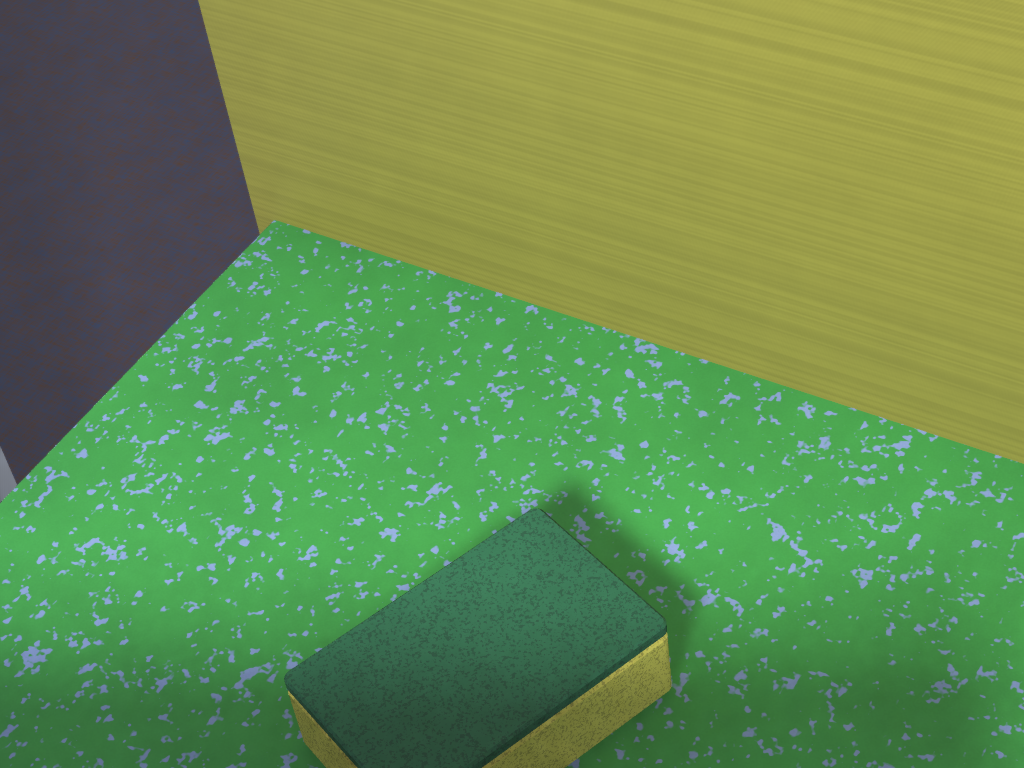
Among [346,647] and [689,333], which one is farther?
[689,333]

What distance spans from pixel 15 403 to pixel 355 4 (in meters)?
1.159

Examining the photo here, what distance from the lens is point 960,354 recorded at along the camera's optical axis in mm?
724

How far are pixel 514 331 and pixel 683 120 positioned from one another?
0.148m

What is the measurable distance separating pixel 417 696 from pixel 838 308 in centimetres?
22.7

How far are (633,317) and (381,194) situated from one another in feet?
0.416

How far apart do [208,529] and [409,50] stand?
0.208 m

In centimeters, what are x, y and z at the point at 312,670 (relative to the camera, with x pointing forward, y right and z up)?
(66.2, -6.9, -9.9)

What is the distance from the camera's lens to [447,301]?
2.778 feet

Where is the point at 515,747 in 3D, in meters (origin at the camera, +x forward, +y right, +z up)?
(0.640, 0.001, -0.121)

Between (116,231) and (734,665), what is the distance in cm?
142.9

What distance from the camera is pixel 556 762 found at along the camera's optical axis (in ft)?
2.171

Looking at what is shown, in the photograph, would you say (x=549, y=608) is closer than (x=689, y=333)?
Yes

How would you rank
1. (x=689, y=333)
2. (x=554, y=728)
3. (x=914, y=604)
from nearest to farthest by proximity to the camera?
1. (x=554, y=728)
2. (x=914, y=604)
3. (x=689, y=333)

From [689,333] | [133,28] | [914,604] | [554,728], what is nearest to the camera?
[554,728]

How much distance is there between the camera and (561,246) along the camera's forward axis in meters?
0.804

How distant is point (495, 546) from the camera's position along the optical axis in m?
0.693

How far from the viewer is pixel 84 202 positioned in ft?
6.719

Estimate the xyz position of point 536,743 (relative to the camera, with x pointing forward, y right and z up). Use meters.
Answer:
(0.646, 0.008, -0.121)

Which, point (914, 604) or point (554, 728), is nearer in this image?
point (554, 728)

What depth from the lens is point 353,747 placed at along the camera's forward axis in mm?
638

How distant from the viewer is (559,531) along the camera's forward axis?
2.278 feet

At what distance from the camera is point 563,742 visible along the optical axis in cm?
65.8
